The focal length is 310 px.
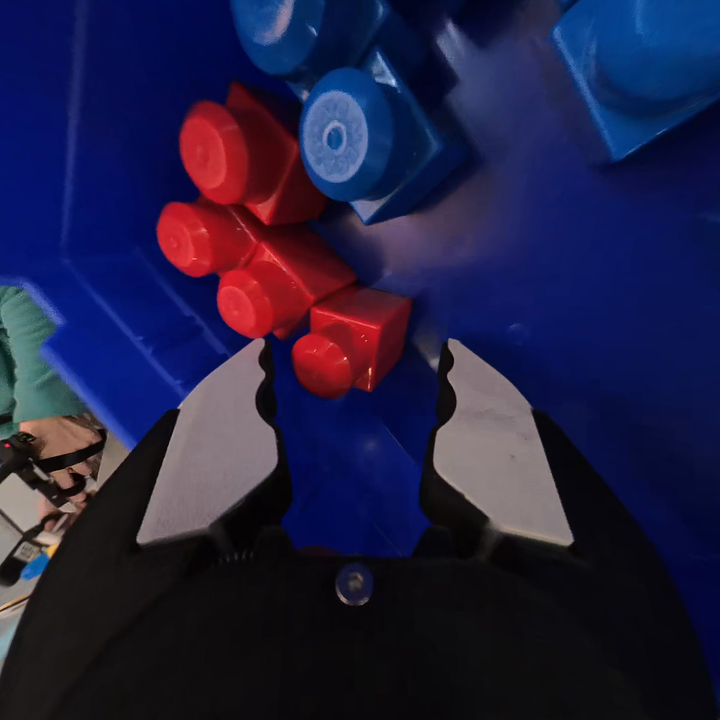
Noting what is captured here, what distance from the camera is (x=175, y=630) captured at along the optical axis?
4.3 cm

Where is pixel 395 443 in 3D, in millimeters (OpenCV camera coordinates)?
(21, 50, 189)

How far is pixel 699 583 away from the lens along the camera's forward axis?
0.134 m

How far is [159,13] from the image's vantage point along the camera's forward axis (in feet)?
0.255

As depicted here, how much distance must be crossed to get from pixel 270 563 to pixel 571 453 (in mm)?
71

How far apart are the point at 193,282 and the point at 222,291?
0.048m

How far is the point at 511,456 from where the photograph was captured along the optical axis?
0.244 ft

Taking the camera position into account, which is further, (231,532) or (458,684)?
(231,532)

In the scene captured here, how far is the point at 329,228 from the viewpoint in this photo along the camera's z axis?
149mm

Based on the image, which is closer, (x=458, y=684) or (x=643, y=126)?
(x=458, y=684)

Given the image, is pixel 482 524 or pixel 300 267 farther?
pixel 300 267

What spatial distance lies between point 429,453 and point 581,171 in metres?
0.102

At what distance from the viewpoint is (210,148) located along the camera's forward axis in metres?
0.093

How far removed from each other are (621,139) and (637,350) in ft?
0.260

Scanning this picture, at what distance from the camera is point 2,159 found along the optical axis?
0.082 metres

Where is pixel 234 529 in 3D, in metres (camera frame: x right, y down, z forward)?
(-0.026, 0.034, 0.063)

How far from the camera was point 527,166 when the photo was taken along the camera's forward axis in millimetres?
107

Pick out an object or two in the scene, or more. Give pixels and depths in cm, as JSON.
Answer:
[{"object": "loose red block", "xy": [368, 322], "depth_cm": 11.7}, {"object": "blue bin", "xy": [590, 355], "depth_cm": 12.4}]
